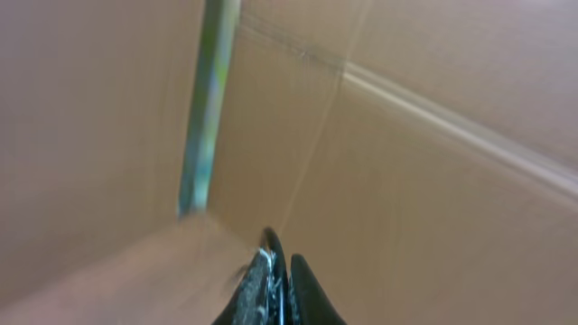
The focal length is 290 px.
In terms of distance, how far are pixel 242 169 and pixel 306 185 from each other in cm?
15.5

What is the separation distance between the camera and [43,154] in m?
0.382

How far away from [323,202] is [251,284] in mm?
429

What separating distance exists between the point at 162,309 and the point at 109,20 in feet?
1.500

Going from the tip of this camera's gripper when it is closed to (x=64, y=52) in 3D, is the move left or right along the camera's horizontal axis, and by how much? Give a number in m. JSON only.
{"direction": "left", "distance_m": 0.264}

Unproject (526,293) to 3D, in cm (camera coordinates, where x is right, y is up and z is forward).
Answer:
(28.4, -15.8, 34.4)

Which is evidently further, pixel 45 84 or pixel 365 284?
pixel 365 284

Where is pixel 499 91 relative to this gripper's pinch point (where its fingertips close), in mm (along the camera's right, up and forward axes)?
(218, 106, 202)

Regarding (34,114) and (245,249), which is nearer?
(34,114)

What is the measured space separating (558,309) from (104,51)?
0.628 meters

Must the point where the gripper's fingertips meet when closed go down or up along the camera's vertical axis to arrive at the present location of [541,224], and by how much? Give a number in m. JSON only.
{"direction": "down", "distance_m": 0.033}

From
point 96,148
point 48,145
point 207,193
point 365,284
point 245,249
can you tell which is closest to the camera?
point 48,145

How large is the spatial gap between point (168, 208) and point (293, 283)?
61.9 centimetres

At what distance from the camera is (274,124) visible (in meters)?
0.502

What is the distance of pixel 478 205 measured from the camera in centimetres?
34.3

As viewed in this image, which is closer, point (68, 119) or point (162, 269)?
point (68, 119)

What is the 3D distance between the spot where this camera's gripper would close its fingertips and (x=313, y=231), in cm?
44.3

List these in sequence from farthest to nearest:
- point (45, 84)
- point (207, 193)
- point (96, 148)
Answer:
point (207, 193)
point (96, 148)
point (45, 84)

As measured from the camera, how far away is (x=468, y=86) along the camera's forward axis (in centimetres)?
31.2

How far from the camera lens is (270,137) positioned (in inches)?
20.38

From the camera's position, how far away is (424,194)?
1.246 feet

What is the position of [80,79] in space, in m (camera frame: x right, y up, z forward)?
(-0.264, 0.104, 0.372)

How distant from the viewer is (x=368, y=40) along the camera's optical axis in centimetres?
36.0

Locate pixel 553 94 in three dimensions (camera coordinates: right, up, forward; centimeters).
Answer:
(25.1, 6.3, 27.3)

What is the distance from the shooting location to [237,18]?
48.0 cm

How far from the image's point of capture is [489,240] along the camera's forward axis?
34.8 centimetres

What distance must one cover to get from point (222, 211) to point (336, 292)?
1.010ft
